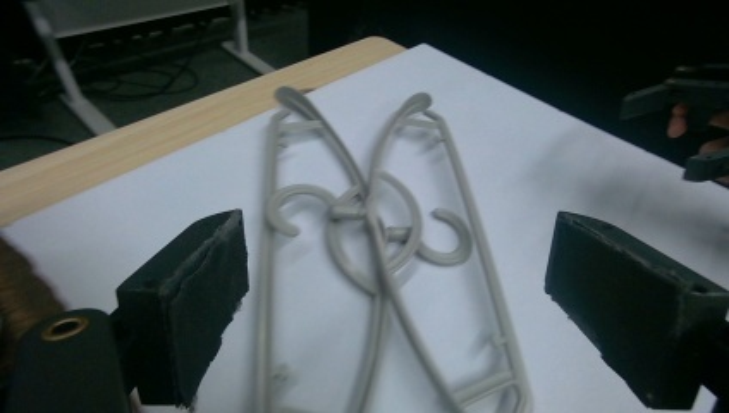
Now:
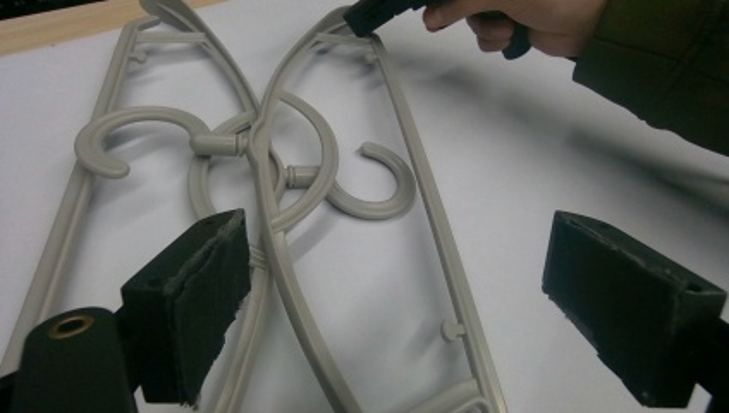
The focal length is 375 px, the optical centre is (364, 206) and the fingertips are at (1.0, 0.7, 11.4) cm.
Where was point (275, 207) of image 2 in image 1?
[387, 257]
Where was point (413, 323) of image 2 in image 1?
[472, 335]
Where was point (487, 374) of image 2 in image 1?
[519, 367]
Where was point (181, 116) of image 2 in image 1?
[320, 191]
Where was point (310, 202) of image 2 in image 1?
[407, 253]
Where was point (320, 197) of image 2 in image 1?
[413, 250]
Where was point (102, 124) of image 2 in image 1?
[277, 199]
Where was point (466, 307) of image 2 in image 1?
[507, 324]
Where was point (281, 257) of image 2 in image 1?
[394, 289]
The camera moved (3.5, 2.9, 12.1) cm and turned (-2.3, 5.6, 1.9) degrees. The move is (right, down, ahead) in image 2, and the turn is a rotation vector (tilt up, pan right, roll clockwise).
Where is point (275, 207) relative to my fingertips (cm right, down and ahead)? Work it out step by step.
Match in image 1: (387, 257)
Lens distortion: small
Without the rotation = (387, 257) rotated by (2.3, -5.6, -1.9) degrees = (352, 241)
Shift in x = 352 − 275 = 77 px
Pixels from centre = 352 − 364 = -12 px
Depth = (focal length × move right − pixels from centre × move ahead) / shift = (375 × 3.5 − (-12) × 12.1) / 77 = (1312.5 − (-145.2)) / 77 = 1457.7 / 77 = 18.9 cm
Right of the camera = (x − centre x) × depth / focal length = (275 − 364) × 18.9 / 375 = -4.5 cm
Down from the camera = (y − centre y) × depth / focal length = (207 − 206) × 18.9 / 375 = 0.1 cm
Offset = (right, down, depth) − fingertips = (-4.5, 0.1, 18.9) − (1.0, 0.7, 11.4) = (-5.5, -0.6, 7.5) cm
Between the fingers? no
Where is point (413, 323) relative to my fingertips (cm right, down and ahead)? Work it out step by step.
Match in image 1: (472, 335)
Lens distortion: small
Without the rotation = (472, 335) rotated by (2.3, -5.6, -1.9) degrees = (436, 313)
Shift in x = 436 − 413 = 23 px
Pixels from centre = 436 − 364 = 72 px
Depth = (focal length × move right − pixels from centre × move ahead) / shift = (375 × 3.5 − 72 × 12.1) / 23 = (1312.5 − 871.2) / 23 = 441.3 / 23 = 19.2 cm
Right of the camera = (x − centre x) × depth / focal length = (413 − 364) × 19.2 / 375 = 2.5 cm
Down from the camera = (y − centre y) × depth / focal length = (323 − 206) × 19.2 / 375 = 6.0 cm
Offset = (right, down, depth) − fingertips = (2.5, 6.0, 19.2) − (1.0, 0.7, 11.4) = (1.5, 5.3, 7.8) cm
Between the fingers? no
